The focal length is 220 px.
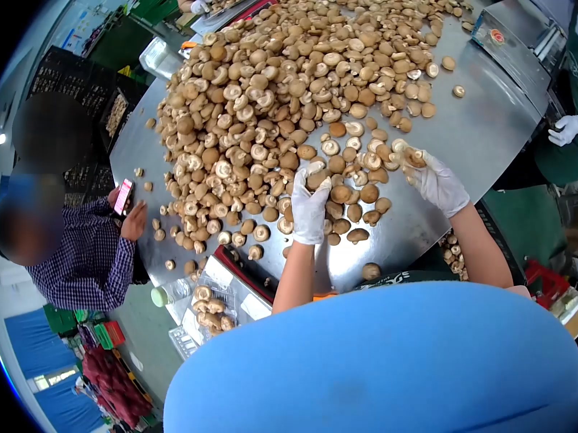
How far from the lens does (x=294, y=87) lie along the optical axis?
0.451m

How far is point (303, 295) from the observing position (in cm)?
40.6

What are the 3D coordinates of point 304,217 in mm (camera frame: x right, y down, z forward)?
(27, 2, 394)

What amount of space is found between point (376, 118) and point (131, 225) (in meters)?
0.808

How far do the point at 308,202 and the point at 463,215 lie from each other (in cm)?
29.4

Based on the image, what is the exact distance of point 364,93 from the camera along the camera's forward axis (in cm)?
44.7

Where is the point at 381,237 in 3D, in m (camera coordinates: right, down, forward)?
(0.218, 0.049, 0.492)

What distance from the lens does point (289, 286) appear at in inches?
15.84

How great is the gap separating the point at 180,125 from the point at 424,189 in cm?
55.1

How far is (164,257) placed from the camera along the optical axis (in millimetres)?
721

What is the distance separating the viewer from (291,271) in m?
0.406

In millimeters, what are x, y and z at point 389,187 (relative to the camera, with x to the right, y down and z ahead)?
(234, -69, 478)

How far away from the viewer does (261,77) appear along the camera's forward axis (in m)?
0.415

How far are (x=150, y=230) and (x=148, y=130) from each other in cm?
42.1

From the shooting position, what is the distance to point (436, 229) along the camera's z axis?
49.3cm

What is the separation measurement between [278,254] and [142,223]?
50.2 cm

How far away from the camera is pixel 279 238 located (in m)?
0.571

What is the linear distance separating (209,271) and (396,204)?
1.576 ft
